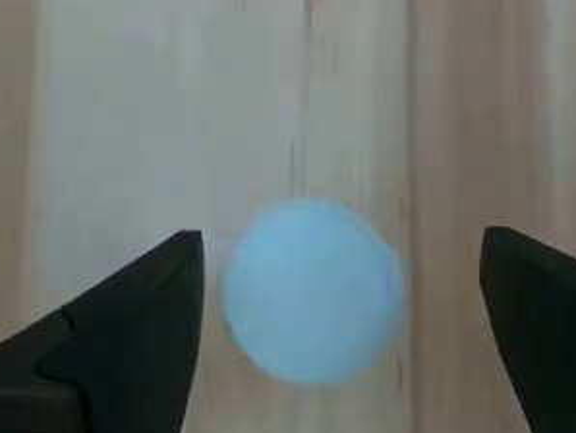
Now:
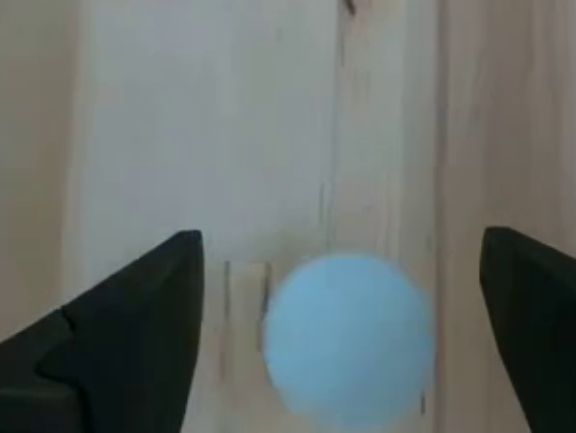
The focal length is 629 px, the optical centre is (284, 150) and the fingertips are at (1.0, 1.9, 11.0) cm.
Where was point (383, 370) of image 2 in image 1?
[351, 325]
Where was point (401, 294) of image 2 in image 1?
[370, 254]
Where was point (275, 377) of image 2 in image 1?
[240, 342]
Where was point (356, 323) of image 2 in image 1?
[321, 278]
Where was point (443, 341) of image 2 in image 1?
[420, 315]
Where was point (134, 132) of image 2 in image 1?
[96, 109]
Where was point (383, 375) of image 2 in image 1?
[351, 331]
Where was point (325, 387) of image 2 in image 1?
[293, 348]
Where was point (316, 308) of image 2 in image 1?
[280, 271]
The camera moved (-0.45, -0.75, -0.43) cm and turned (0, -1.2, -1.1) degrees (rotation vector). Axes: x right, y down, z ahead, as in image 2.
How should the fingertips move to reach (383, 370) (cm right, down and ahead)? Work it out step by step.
Same point in image 1: (351, 325)
Lens distortion: small
Corrected for the turn = (351, 325) rotated by (0, 1.2, 1.1) degrees = (361, 327)
Parallax in y = 327 - 370 = -43 px
Pixels from centre = 327 - 150 = 177 px
Depth = (focal length * move down - pixels from centre * move ahead) / parallax = (629 * (-0.75) - 177 * (-0.43)) / (-43) = (-471.75 - (-76.11)) / (-43) = -395.64 / (-43) = 9.2 cm
Right of the camera = (x - centre x) * depth / focal length = (383 - 284) * 9.2 / 629 = 1.4 cm
Down from the camera = (y - centre y) * depth / focal length = (370 - 150) * 9.2 / 629 = 3.2 cm
From the fingertips = (right, down, depth) - fingertips = (1.4, 3.2, 9.2) - (1.0, 1.9, 11.0) = (0.4, 1.3, -1.8) cm
If I closed now, would that point be between the fingertips? yes
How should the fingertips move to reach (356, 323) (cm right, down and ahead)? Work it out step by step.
Same point in image 1: (321, 278)
Lens distortion: small
Corrected for the turn = (321, 278) rotated by (0, 1.2, 1.1) degrees = (332, 279)
Parallax in y = 279 - 323 = -44 px
Pixels from centre = 279 - 150 = 129 px
Depth = (focal length * move down - pixels from centre * move ahead) / parallax = (629 * (-0.75) - 129 * (-0.43)) / (-44) = (-471.75 - (-55.47)) / (-44) = -416.28 / (-44) = 9.5 cm
Right of the camera = (x - centre x) * depth / focal length = (356 - 284) * 9.5 / 629 = 1.1 cm
Down from the camera = (y - centre y) * depth / focal length = (323 - 150) * 9.5 / 629 = 2.6 cm
From the fingertips = (right, down, depth) - fingertips = (1.1, 2.6, 9.5) - (1.0, 1.9, 11.0) = (0.1, 0.7, -1.5) cm
If I closed now, would that point be between the fingertips? yes
